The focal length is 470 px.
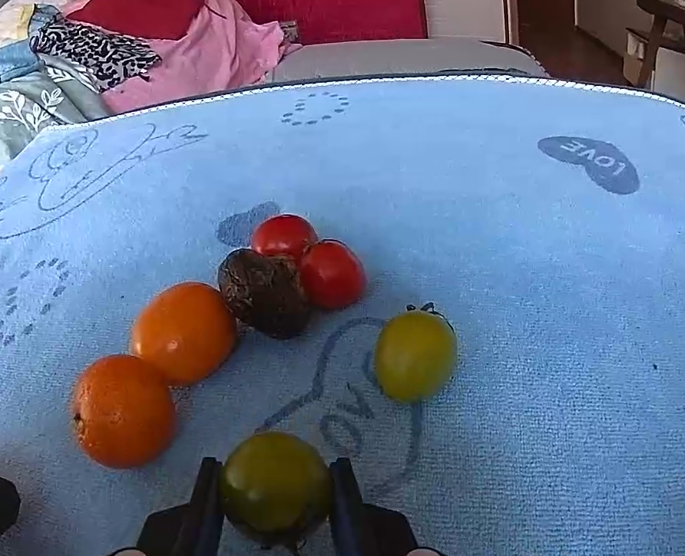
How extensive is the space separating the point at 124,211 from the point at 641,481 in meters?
0.296

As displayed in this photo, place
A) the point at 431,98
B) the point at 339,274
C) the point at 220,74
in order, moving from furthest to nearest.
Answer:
1. the point at 220,74
2. the point at 431,98
3. the point at 339,274

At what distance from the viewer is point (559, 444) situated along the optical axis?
13.9 cm

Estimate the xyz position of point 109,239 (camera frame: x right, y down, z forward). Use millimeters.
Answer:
(-132, -26, 248)

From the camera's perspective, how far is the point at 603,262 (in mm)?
198

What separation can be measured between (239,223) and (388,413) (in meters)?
0.135

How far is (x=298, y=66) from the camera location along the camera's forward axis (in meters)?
1.774

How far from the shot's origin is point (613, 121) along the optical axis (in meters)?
0.312

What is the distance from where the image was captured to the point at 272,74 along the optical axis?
172.0 cm

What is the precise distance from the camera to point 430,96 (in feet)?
1.189

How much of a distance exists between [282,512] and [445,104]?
32.8 cm

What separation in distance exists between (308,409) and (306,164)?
0.562 feet

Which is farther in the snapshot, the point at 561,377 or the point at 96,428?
the point at 561,377

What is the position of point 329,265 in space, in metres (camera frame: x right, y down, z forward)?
(-0.005, -0.005, 0.184)

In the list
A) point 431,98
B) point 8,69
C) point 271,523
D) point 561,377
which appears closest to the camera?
point 271,523

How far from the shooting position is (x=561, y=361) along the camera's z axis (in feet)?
0.532

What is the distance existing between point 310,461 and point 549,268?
14.6 cm

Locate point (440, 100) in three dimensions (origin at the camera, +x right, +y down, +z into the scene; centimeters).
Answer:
(8.1, -14.4, 35.6)

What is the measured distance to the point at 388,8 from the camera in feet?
8.465

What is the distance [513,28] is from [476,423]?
344.8 centimetres

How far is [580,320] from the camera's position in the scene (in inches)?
6.91

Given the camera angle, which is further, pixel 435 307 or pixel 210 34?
pixel 210 34

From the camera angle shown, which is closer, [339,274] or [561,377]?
[561,377]
